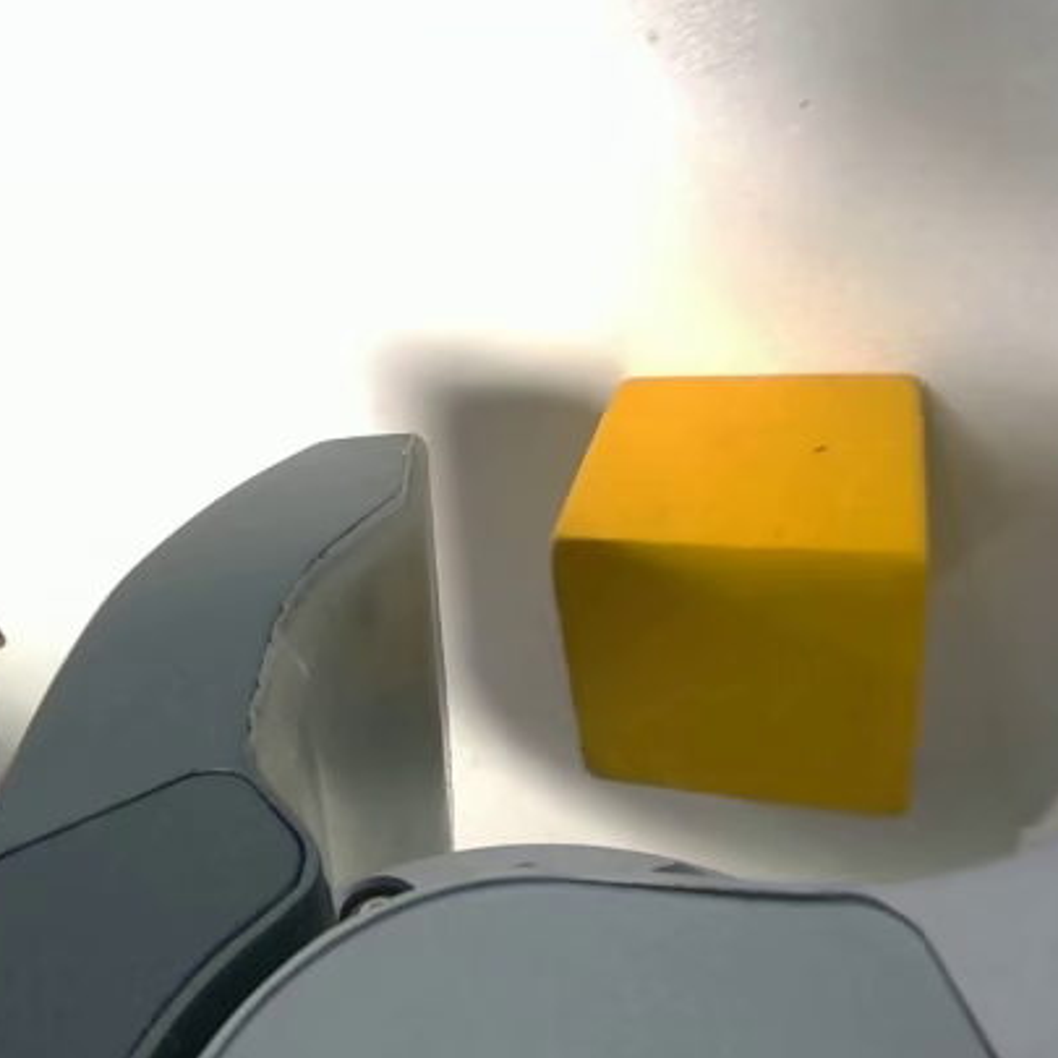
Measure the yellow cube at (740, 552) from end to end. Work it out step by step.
True size: about 5.5 cm
Edge pixels: (740, 377), (740, 798)
Apparent size = 798 - 377 = 421 px
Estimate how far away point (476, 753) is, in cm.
20.5
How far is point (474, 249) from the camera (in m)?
0.143
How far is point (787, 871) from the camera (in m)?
0.193
